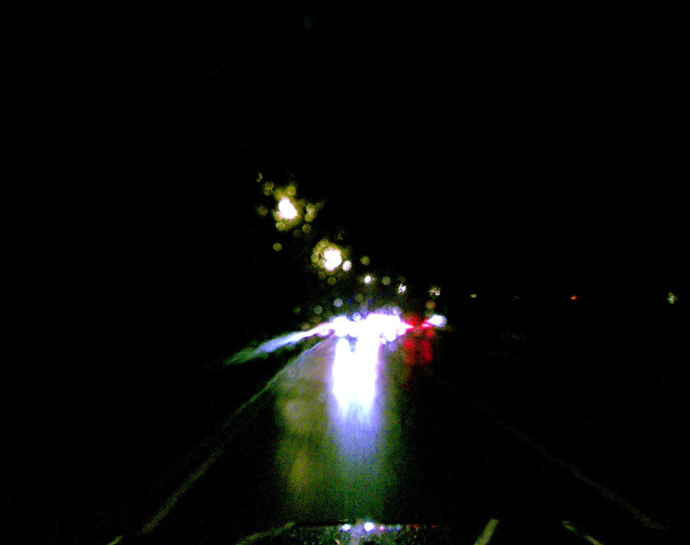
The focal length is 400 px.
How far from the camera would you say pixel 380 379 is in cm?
979

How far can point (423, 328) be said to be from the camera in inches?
1000

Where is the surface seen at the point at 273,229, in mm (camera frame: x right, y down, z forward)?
(-3337, -1998, 19200)

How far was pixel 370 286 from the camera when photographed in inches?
2717

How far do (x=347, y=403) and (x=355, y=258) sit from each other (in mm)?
36198

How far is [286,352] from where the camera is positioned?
17.2 m

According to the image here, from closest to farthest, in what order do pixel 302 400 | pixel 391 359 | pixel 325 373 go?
pixel 302 400
pixel 325 373
pixel 391 359

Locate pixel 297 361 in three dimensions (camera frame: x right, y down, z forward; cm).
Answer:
(-172, 319, 1409)

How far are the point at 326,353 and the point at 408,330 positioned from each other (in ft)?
30.6

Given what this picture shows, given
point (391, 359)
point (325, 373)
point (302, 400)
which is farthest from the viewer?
point (391, 359)

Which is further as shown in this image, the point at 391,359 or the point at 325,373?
the point at 391,359

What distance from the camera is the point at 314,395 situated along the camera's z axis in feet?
27.0

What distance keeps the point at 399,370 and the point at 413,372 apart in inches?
21.3

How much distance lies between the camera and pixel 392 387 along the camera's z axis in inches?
350

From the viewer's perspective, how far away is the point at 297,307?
7543 centimetres

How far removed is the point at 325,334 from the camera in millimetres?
31914

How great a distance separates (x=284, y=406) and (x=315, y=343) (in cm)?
1515

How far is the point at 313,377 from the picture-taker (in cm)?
1064

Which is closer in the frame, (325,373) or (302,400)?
(302,400)

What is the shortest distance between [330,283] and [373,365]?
30850 mm

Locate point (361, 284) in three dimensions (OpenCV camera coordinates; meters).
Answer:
(2.88, 2.02, 68.84)

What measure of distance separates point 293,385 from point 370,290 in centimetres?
5927
